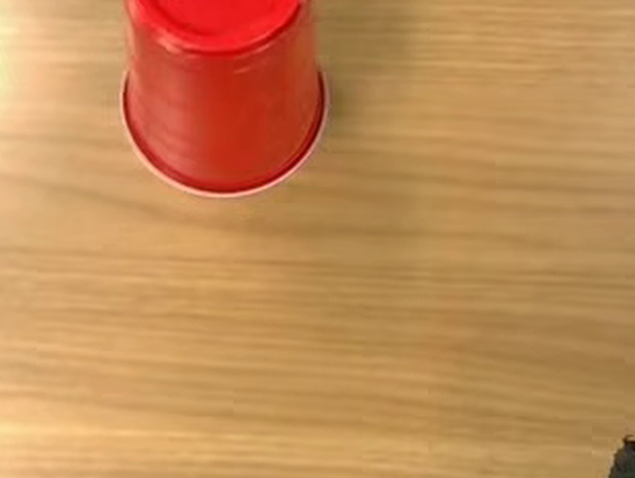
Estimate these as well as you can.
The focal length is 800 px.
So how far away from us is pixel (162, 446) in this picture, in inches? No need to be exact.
13
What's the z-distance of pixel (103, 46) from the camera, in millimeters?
375
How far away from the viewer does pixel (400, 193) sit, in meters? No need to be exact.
0.37
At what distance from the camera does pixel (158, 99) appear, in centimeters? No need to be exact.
30
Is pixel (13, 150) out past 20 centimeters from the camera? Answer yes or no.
Yes
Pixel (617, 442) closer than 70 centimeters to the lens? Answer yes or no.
Yes
